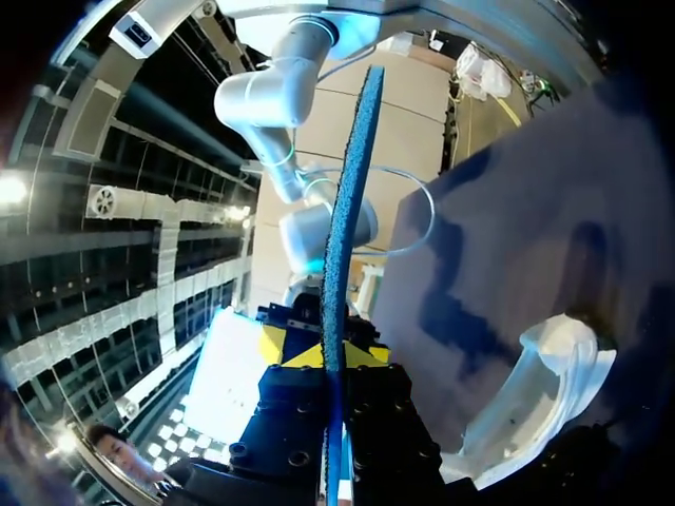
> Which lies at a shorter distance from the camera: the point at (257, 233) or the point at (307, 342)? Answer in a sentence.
The point at (307, 342) is nearer.
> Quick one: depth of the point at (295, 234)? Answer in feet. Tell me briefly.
Approximately 1.2 ft.
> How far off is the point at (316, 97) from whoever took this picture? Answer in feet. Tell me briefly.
Estimated at 6.4 ft.
